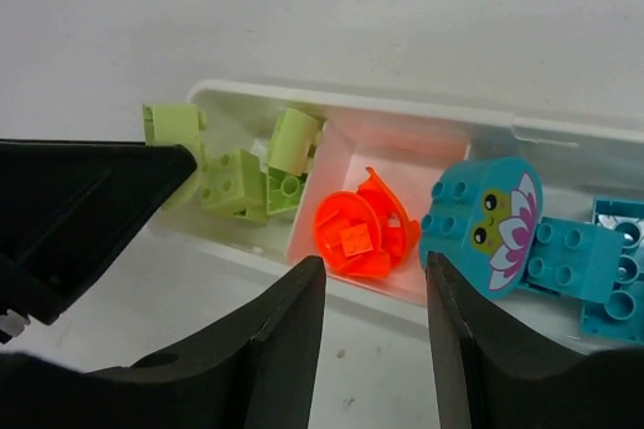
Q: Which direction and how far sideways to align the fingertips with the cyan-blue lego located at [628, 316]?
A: Right by 10.8 cm.
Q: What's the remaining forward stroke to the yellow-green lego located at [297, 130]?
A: 12.8 cm.
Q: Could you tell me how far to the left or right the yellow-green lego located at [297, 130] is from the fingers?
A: Left by 4.8 cm.
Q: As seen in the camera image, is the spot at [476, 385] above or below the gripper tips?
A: Below.
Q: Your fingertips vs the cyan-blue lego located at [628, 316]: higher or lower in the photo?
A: Higher.
